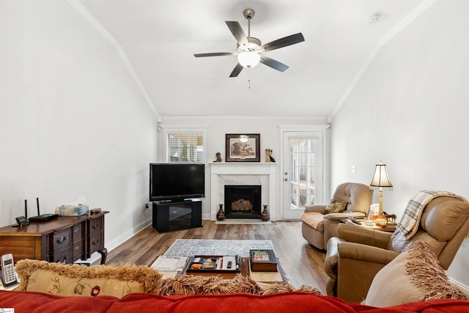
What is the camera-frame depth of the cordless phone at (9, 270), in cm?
122.5
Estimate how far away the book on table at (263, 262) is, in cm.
189.7
